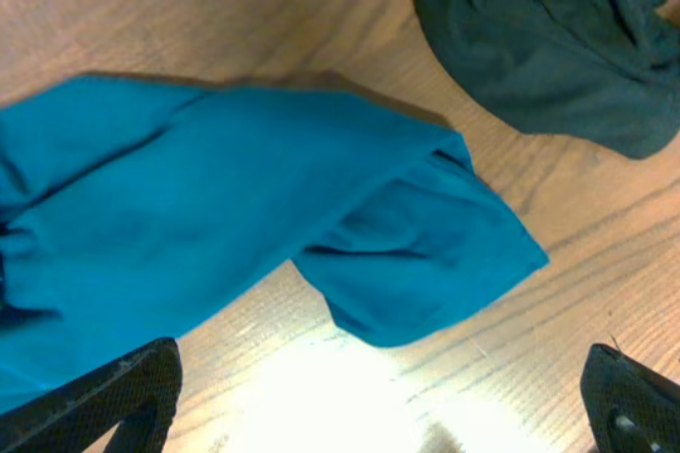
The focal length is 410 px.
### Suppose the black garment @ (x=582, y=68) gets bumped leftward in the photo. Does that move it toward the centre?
Yes.

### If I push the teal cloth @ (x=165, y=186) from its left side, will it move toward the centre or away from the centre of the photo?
Toward the centre.

